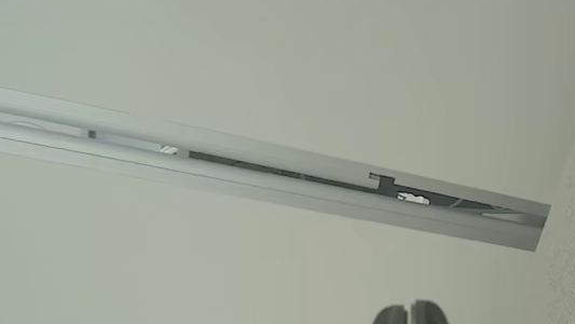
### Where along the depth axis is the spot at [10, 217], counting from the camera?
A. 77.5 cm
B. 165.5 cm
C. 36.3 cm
A

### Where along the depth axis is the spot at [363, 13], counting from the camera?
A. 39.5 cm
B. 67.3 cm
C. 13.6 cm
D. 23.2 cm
B

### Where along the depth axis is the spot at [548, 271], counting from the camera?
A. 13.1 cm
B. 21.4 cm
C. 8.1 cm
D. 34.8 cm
D

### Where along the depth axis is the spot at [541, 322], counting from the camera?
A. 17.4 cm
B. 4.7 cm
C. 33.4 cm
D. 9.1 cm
C

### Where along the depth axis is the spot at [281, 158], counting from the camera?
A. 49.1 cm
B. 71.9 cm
B

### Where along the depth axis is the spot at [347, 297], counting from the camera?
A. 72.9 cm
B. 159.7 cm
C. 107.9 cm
A

